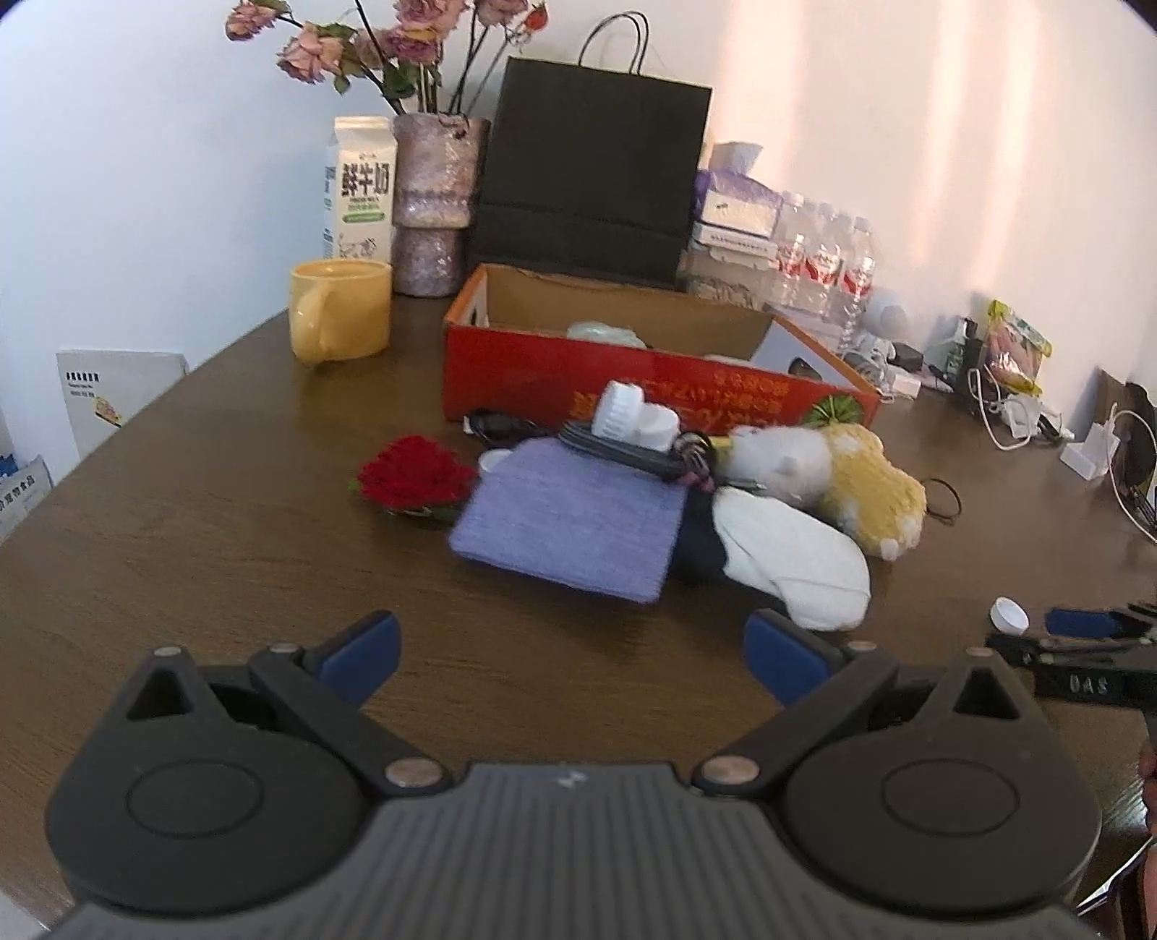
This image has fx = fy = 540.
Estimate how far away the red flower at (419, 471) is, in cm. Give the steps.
True size ≈ 5.4 cm
Opposite edges: (359, 482), (462, 464)
Size in the image = √((462 − 359)² + (482 − 464)²) = 105 px
Depth = focal length × true size / size in the image = 540 × 5.4 / 105 = 27.8 cm
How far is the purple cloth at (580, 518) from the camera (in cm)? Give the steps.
True size ≈ 9.9 cm
Opposite edges: (476, 490), (674, 543)
Size in the image = √((674 − 476)² + (543 − 490)²) = 205 px
Depth = focal length × true size / size in the image = 540 × 9.9 / 205 = 26.1 cm
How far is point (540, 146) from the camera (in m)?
0.559
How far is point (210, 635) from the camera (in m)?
0.184
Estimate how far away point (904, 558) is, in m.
0.316
